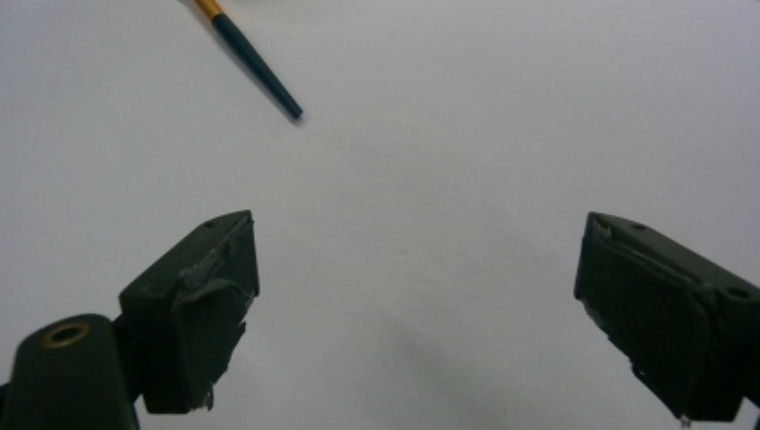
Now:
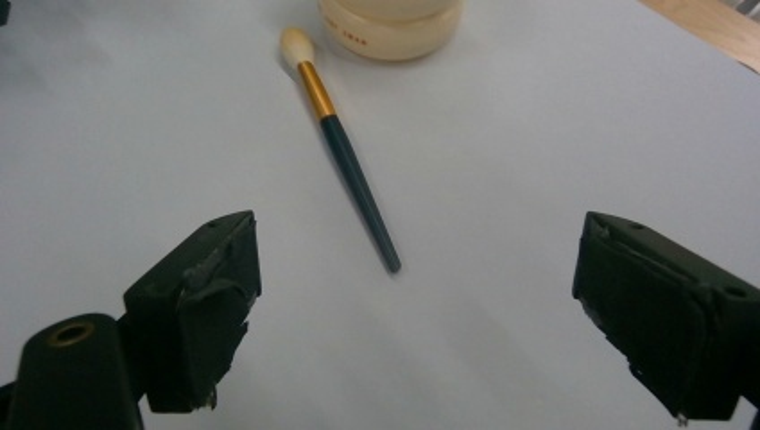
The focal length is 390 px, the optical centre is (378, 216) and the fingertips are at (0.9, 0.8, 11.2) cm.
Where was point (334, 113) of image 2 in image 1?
[222, 12]
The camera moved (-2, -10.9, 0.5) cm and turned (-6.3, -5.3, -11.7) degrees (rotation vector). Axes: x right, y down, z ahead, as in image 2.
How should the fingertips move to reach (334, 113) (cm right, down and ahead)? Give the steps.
Same point in image 1: (222, 12)
Lens distortion: small
With the camera's turn undone = (222, 12) rotated by (6.3, 5.3, 11.7) degrees = (303, -65)
Disparity in y = -65 - 113 = -178 px
Pixels from centre = -65 - 216 = -281 px
Depth = (focal length · move down - pixels from centre · move ahead) / disparity = (390 · (-10.9) - (-281) · 0.5) / (-178) = (-4251 - (-140.5)) / (-178) = -4110.5 / (-178) = 23.1 cm
Right of the camera = (x - centre x) · depth / focal length = (334 - 378) · 23.1 / 390 = -2.6 cm
Down from the camera = (y - centre y) · depth / focal length = (113 - 216) · 23.1 / 390 = -6.1 cm
From the fingertips = (right, down, depth) - fingertips = (-2.6, -6.1, 23.1) - (0.9, 0.8, 11.2) = (-3.5, -6.9, 11.9) cm
If I closed now, would that point be between the fingertips? no
